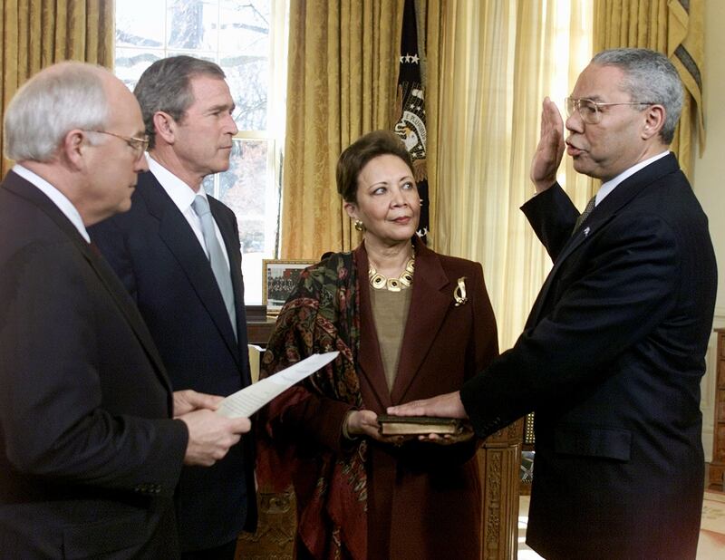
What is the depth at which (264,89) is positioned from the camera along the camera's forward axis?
6719 millimetres

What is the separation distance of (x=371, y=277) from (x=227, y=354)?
1.79 feet

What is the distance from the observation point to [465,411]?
224cm

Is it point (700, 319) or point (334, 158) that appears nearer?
point (700, 319)

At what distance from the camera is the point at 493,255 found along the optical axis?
6.40 meters

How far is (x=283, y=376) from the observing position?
1.75m

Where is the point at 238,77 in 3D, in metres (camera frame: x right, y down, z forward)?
(-0.93, -1.53, 6.69)

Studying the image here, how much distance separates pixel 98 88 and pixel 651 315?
1.26 m

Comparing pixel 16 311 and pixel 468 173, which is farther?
pixel 468 173

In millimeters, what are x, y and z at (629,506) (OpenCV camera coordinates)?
(603, 513, 2002)

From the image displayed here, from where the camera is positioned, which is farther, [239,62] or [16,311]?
[239,62]

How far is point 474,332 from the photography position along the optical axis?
8.24 ft

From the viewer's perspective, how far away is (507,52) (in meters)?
6.37

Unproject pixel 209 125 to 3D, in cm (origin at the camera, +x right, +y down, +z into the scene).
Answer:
(-39, -40, 229)

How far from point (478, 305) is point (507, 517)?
125cm

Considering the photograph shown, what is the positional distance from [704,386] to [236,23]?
4.34 metres

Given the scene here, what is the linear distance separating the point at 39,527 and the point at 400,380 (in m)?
1.15

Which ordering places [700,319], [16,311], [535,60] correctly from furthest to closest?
[535,60], [700,319], [16,311]

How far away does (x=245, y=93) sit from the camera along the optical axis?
264 inches

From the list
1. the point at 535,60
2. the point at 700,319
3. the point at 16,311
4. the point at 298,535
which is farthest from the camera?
the point at 535,60

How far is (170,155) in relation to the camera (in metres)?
2.27

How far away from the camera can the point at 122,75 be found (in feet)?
21.5

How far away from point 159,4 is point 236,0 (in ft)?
1.87
